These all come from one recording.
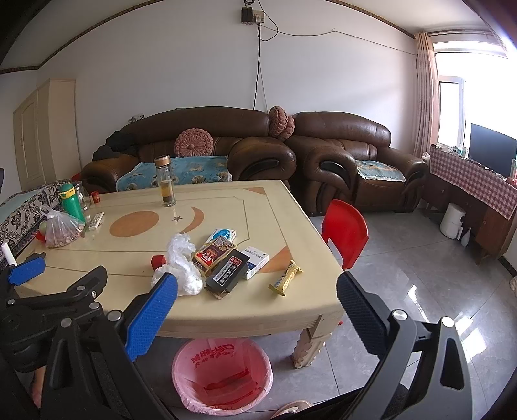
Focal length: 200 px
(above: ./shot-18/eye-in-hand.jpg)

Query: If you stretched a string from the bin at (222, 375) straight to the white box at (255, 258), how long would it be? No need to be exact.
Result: 0.48 m
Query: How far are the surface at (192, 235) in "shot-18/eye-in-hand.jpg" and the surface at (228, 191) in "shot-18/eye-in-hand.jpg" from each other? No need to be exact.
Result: 0.37 m
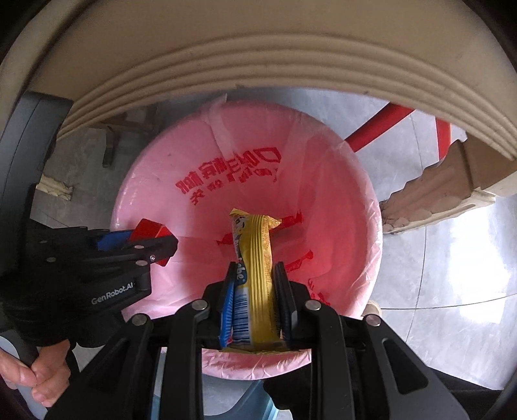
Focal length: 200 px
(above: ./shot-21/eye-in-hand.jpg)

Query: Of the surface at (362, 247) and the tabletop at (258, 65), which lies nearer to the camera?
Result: the tabletop at (258, 65)
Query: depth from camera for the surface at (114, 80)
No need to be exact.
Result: 0.07 m
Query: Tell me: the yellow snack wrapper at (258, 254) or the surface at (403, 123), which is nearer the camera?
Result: the yellow snack wrapper at (258, 254)
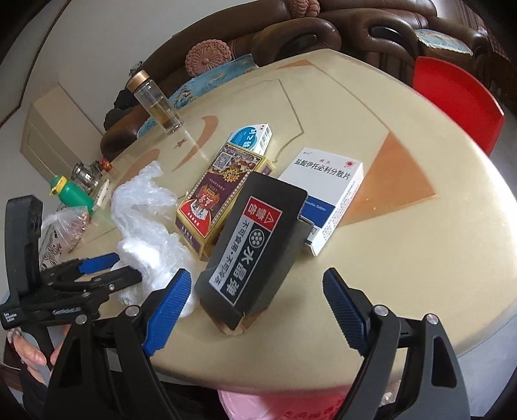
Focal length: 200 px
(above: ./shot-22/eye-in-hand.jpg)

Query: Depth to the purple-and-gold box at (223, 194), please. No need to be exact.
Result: 0.17 m
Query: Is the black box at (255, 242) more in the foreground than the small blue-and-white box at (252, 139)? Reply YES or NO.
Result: YES
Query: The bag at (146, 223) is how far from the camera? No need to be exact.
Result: 0.15 m
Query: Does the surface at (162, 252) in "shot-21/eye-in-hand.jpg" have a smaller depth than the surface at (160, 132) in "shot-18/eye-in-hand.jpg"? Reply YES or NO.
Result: YES
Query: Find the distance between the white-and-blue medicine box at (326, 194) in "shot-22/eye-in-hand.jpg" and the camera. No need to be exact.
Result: 0.14 m
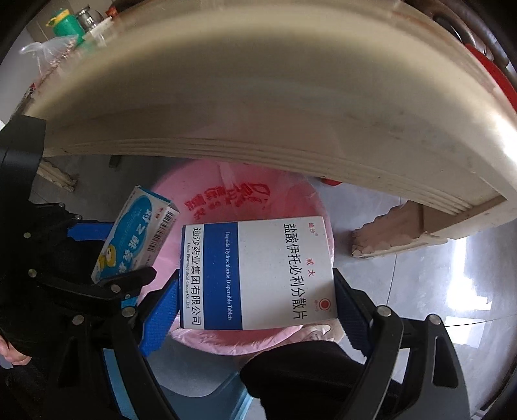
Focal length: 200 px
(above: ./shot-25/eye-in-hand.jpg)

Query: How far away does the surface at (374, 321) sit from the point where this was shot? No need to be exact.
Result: 0.06 m
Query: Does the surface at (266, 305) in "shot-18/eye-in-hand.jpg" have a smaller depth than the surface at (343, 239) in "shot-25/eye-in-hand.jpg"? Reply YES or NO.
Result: YES
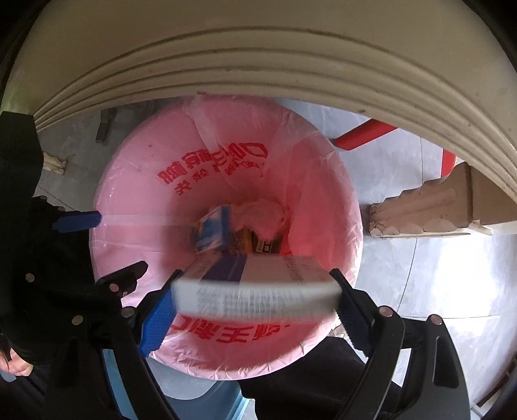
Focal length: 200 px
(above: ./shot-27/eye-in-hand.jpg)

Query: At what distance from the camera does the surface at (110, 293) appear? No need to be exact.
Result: 0.09 m
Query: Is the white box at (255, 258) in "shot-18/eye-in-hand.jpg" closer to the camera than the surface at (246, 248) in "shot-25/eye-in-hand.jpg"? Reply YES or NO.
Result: NO
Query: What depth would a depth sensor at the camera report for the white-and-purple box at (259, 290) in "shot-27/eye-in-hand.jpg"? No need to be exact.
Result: 0.09 m
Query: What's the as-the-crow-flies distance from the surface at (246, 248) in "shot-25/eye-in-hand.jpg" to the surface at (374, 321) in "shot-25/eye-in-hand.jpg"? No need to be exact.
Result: 0.07 m
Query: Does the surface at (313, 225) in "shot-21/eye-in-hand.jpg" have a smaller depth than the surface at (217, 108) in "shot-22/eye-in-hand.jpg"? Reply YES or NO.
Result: YES
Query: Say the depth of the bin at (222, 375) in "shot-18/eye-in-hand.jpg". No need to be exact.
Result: 0.54 m
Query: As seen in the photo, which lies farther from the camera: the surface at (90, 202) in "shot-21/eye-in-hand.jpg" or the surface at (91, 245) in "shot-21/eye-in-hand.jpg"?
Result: the surface at (90, 202) in "shot-21/eye-in-hand.jpg"
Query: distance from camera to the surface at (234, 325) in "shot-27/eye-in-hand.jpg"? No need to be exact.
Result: 0.21 m
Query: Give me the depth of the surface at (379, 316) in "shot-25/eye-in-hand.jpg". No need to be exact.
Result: 0.06 m
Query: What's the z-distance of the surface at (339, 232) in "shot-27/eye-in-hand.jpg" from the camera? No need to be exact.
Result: 0.14 m
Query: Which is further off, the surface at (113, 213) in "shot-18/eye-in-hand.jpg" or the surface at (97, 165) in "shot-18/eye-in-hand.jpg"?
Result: the surface at (97, 165) in "shot-18/eye-in-hand.jpg"
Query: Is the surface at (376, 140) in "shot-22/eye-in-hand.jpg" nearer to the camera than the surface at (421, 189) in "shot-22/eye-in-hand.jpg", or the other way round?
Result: the surface at (421, 189) in "shot-22/eye-in-hand.jpg"
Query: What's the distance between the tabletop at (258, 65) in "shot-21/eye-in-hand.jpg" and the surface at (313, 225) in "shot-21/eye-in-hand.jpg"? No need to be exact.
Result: 0.23 m
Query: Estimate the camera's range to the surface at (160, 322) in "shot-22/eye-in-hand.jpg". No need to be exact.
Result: 0.07 m
